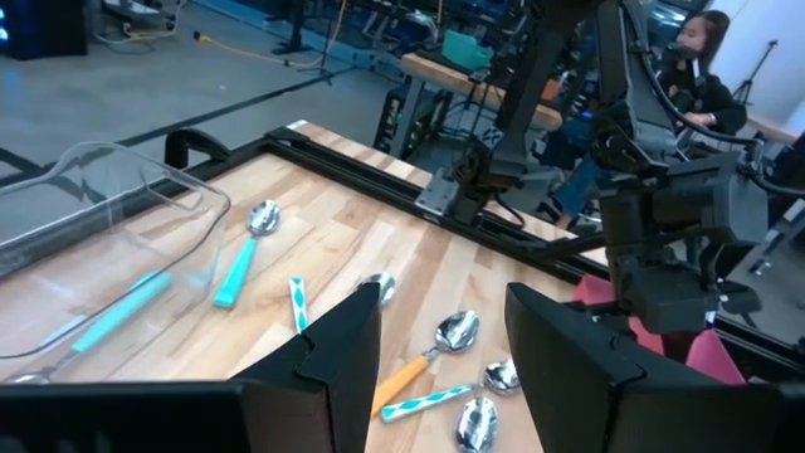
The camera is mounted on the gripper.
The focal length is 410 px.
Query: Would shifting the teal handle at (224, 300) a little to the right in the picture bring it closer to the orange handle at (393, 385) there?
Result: yes
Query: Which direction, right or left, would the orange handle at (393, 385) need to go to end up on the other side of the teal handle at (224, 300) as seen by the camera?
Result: left
